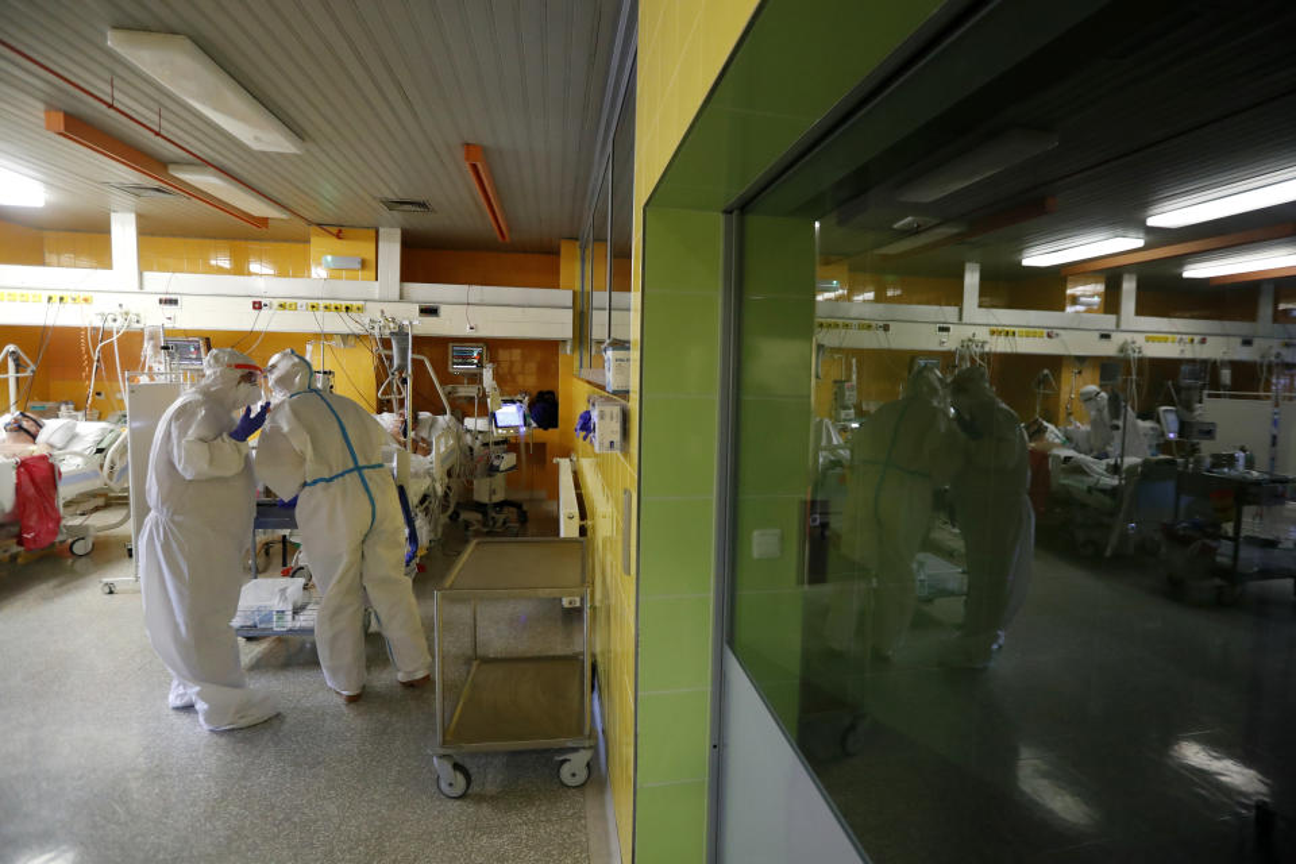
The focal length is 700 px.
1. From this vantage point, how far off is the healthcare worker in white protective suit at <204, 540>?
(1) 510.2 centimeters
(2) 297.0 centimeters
2
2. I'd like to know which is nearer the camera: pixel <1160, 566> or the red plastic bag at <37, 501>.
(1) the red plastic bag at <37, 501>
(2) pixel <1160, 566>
2
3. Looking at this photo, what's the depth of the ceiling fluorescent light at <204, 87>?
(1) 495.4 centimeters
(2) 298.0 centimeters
2
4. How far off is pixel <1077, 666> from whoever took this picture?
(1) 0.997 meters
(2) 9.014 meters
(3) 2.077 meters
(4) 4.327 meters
1
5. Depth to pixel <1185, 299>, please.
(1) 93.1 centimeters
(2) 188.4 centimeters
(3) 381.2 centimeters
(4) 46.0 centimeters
1
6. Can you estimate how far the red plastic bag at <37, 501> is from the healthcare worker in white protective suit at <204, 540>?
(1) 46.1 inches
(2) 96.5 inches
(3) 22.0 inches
2
